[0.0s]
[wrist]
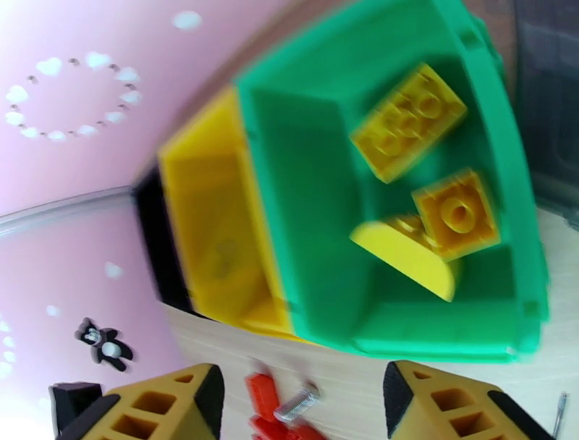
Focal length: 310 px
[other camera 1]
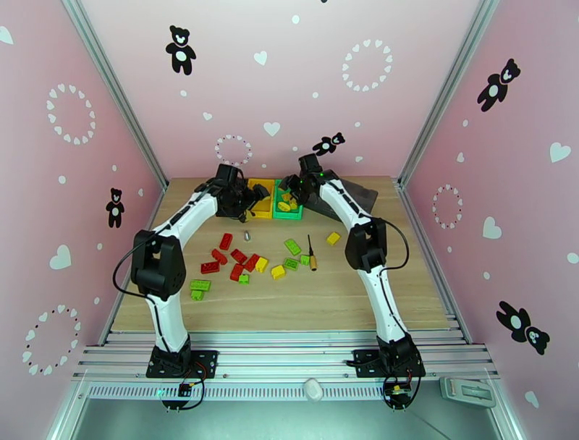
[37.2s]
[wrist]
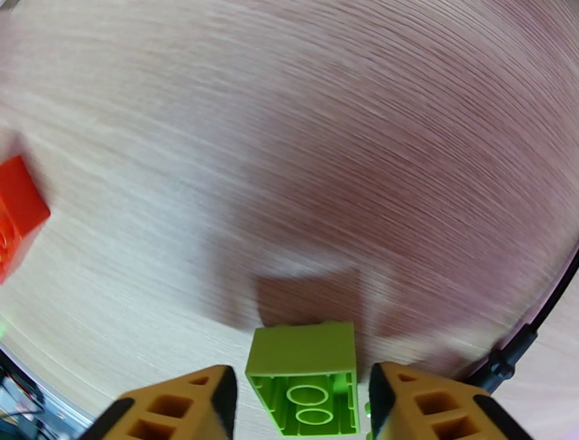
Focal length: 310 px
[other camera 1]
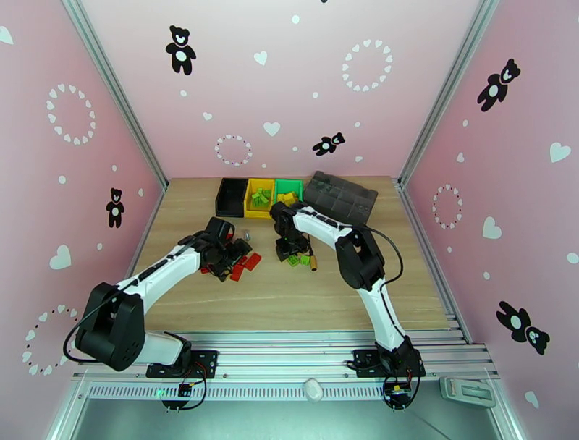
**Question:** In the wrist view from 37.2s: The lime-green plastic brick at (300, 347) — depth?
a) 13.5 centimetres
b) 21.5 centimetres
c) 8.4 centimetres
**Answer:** c

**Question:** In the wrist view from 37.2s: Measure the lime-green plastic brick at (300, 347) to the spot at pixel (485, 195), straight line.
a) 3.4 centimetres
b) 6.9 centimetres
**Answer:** b

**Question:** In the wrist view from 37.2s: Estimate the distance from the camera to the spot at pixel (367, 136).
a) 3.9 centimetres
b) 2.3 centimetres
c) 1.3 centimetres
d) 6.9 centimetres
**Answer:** d

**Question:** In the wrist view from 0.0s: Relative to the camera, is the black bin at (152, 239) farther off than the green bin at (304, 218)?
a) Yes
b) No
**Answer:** a

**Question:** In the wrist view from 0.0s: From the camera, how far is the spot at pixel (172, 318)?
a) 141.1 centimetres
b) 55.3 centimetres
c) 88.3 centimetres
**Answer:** b

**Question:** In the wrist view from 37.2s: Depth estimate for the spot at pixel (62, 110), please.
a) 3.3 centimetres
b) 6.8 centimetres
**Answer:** b

